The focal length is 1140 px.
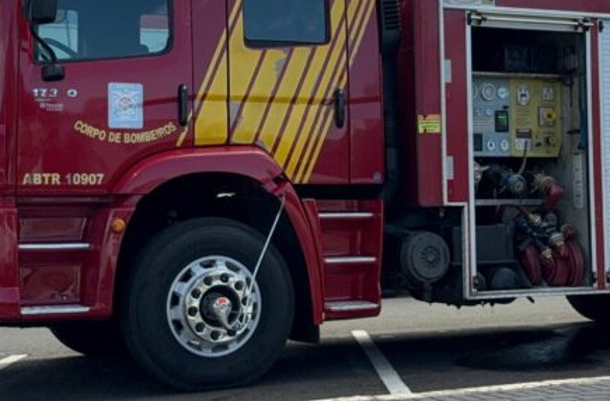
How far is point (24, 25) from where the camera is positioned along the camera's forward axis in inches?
268

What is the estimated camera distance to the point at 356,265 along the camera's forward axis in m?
7.56

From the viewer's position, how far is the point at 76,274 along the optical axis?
22.7 ft

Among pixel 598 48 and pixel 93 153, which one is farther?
pixel 598 48

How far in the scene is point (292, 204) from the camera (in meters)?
7.28

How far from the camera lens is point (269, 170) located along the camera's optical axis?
7.19 m

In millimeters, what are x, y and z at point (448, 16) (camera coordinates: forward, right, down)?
(7810, 990, -1275)

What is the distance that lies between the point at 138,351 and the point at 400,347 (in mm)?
3052

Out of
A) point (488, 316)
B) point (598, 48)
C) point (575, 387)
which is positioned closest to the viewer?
point (575, 387)

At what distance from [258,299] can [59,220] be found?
51.9 inches

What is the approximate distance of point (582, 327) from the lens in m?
10.6

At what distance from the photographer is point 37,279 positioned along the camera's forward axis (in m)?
6.83

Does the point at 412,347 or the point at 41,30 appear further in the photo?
the point at 412,347

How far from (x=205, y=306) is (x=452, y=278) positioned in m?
1.87

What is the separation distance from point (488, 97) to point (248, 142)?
80.8 inches

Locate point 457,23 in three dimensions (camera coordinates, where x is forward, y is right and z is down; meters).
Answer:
(7.84, 1.06, -1.23)

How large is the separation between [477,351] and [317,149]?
2633 millimetres

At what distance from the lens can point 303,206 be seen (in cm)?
735

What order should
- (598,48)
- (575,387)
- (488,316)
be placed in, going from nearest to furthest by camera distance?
1. (575,387)
2. (598,48)
3. (488,316)

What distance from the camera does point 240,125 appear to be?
7.21 metres

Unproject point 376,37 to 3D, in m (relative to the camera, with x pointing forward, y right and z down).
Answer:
(7.68, 0.49, -1.11)

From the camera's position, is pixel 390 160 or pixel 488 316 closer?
pixel 390 160

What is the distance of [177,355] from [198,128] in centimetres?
140
